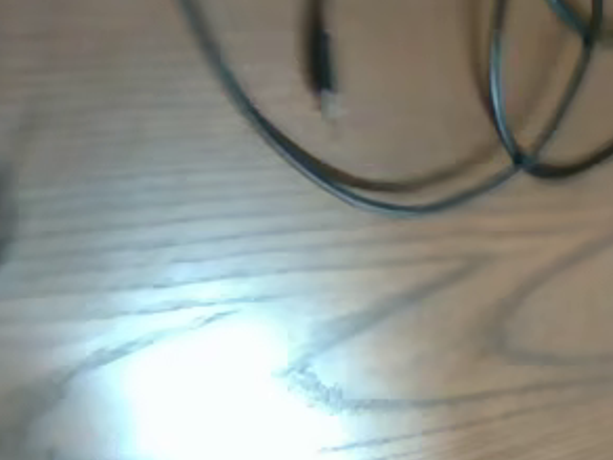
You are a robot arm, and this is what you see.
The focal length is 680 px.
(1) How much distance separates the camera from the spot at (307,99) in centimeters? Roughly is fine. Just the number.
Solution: 27
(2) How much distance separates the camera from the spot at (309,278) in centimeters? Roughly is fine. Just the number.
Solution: 29
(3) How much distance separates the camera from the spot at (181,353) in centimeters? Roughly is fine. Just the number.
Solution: 28
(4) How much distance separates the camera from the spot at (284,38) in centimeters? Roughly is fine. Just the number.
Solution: 26
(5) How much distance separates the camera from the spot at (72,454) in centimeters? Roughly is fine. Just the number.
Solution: 28
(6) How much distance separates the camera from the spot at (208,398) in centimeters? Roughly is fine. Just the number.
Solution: 29
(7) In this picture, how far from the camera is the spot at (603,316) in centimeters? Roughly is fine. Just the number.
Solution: 34
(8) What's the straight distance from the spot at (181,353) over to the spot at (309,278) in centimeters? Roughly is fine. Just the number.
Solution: 6
